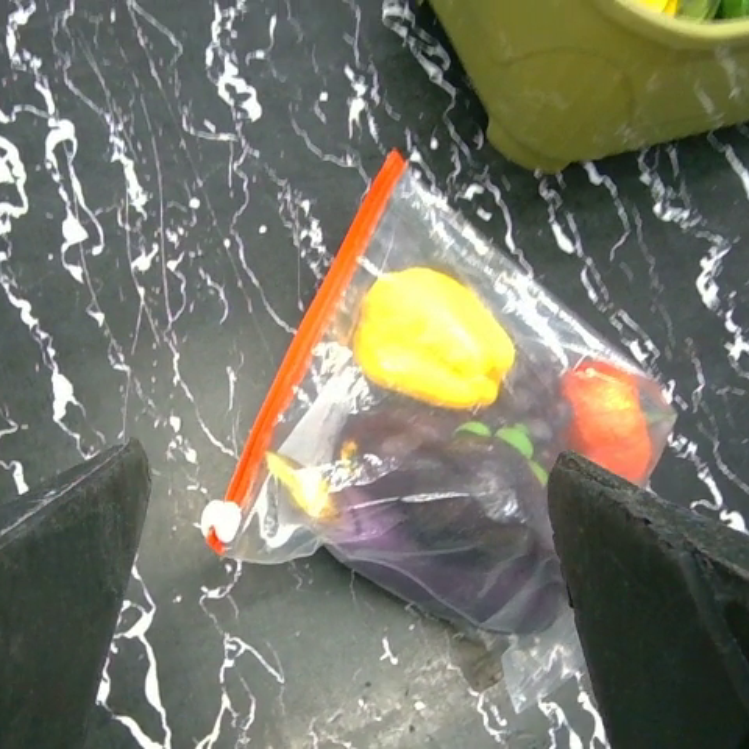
Question: the pepper at (x=431, y=342), width
Answer: approximately 9.1 cm

Question: From the camera, how far is the bag?
Answer: approximately 36.9 cm

Question: Tell me the distance from the viewpoint to the pepper at (x=431, y=342).
Answer: approximately 37.5 cm

